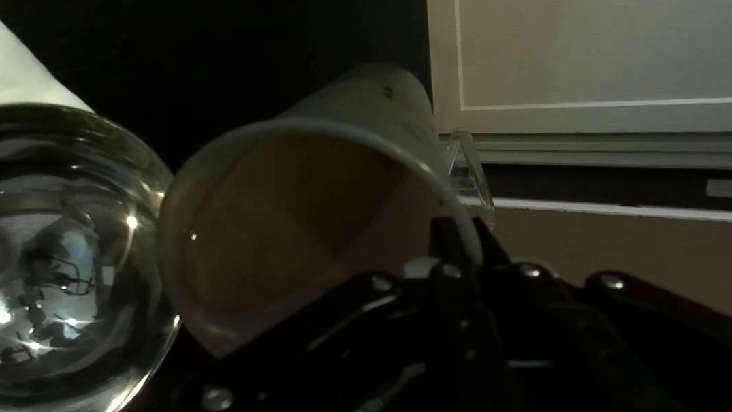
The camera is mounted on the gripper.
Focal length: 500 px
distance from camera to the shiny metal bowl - 0.18 metres
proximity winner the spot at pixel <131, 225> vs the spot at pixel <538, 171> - the spot at pixel <131, 225>
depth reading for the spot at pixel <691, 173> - 1.73 metres
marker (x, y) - not in the image
